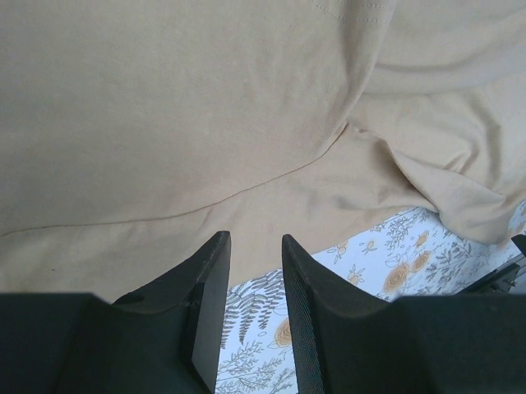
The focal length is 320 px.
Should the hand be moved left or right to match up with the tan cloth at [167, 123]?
left
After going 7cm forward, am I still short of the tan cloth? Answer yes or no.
no
